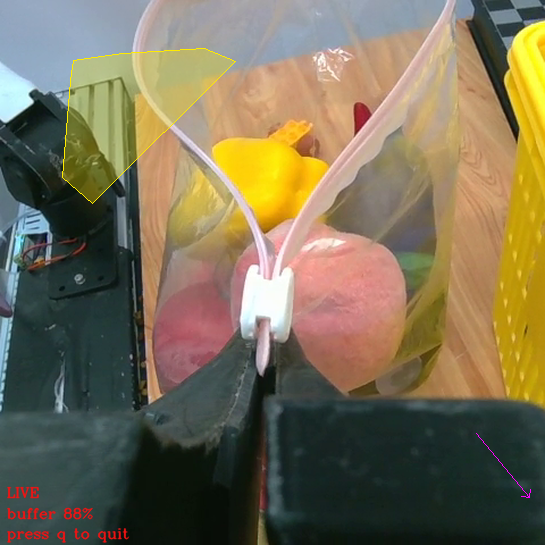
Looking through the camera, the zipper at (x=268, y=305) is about 10.5 cm away.
